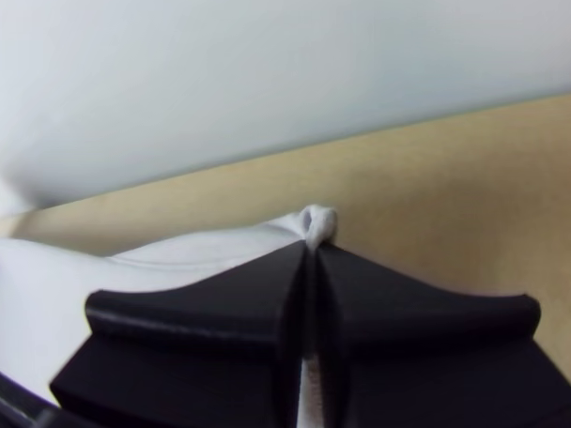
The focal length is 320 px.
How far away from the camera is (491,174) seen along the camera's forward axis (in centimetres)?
16.6

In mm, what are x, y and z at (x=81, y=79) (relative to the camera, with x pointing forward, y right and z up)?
(245, -200, 119)

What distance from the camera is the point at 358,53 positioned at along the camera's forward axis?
21.3 cm

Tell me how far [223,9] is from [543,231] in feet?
0.819

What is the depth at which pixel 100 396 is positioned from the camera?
31mm

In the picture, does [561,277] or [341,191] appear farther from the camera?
[341,191]

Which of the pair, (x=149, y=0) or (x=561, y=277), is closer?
(x=561, y=277)

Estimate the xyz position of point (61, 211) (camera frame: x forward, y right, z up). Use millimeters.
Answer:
(373, -314, -10)

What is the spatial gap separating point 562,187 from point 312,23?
0.653ft

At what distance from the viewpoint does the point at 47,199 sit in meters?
0.423

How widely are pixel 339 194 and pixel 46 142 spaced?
36.4 cm

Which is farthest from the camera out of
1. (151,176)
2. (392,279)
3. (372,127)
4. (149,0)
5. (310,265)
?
(151,176)

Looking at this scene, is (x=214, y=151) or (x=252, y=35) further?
(x=214, y=151)

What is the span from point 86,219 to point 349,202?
30.2 centimetres

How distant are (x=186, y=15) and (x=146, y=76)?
0.232ft

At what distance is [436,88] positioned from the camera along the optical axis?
22.7cm

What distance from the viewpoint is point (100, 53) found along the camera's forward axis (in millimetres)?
223

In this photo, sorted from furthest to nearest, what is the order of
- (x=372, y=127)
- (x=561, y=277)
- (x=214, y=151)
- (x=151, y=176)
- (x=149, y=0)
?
1. (x=151, y=176)
2. (x=214, y=151)
3. (x=372, y=127)
4. (x=149, y=0)
5. (x=561, y=277)

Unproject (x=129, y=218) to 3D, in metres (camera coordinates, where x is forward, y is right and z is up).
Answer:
(0.290, -0.153, -0.009)

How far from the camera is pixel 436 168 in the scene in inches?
7.35

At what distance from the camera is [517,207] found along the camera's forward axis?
0.482 feet

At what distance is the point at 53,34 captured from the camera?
20.3 cm

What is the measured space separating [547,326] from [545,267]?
3.1cm
